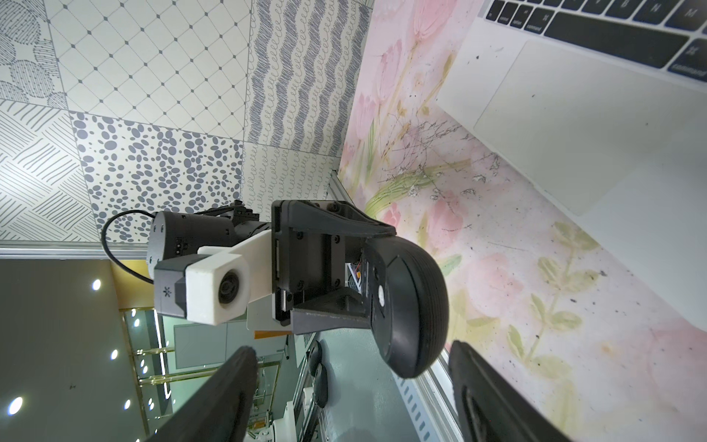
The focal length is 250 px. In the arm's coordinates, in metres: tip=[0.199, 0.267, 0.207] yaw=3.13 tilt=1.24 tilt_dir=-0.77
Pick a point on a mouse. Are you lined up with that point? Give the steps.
Mouse: at (413, 298)
Spot straight below the gripper: (409, 349)
Gap right in the image ≈ 0.005 m
Gap up in the image ≈ 0.020 m
Image right, in the arm's axes = (cos(yaw), sin(yaw)) = (cos(3.13), sin(3.13)) = (-1.000, 0.012)
Image up, in the arm's axes = (-sin(yaw), cos(yaw)) = (-0.012, -1.000)
Move = gap right · image right + gap up · image up = 0.005 · (-1.000, 0.012) + 0.020 · (-0.012, -1.000) = (-0.005, -0.020) m
Target = tip + move = (0.199, 0.267) + (-0.005, -0.020) = (0.194, 0.247) m
Length of the move = √((-0.005)² + (-0.020)²) = 0.021 m
Lined up (within 0.02 m)? 0.021 ≥ 0.02, so no
